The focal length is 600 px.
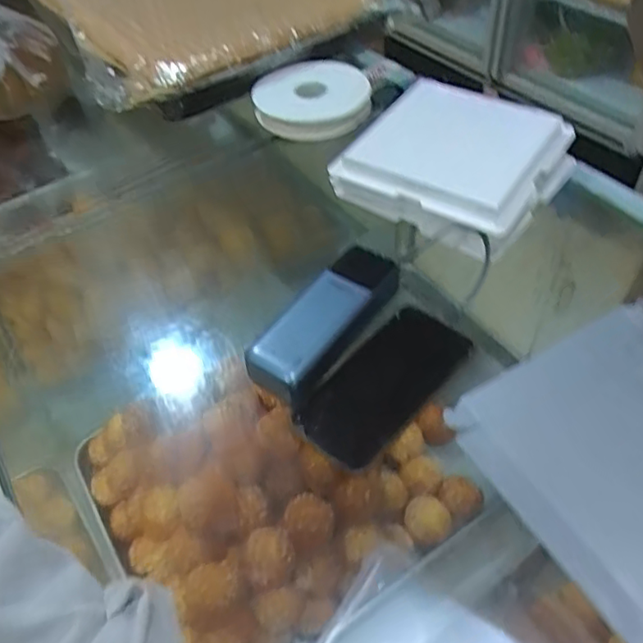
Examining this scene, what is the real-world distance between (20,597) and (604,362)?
0.429m

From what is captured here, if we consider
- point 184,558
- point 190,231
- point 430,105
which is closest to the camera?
point 184,558

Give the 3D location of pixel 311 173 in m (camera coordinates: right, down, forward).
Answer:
(-0.014, -0.205, 0.837)

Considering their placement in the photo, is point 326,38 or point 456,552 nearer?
point 456,552

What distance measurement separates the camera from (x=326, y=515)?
64.6 cm

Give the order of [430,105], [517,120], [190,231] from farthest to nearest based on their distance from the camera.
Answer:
1. [190,231]
2. [517,120]
3. [430,105]

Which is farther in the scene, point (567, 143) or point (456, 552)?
point (456, 552)

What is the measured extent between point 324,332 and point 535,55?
1787 mm

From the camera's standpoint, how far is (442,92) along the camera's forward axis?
70.1cm

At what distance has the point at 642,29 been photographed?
617 mm

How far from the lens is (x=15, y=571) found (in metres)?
0.272

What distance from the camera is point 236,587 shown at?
2.006 ft

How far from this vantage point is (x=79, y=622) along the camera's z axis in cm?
27.1

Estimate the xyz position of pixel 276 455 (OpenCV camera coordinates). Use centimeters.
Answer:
(-5.1, 15.3, 68.8)

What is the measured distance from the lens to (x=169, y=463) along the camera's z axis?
70.6 centimetres

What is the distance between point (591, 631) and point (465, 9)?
2.257 m

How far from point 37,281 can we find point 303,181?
44.1cm

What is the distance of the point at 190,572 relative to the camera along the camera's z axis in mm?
617

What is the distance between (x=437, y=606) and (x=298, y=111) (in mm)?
609

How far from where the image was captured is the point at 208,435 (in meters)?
0.715

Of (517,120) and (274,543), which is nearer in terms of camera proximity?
(274,543)

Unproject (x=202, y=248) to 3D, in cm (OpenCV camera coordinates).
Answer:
(-18.2, -11.3, 92.7)

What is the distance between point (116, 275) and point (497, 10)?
4.796 feet
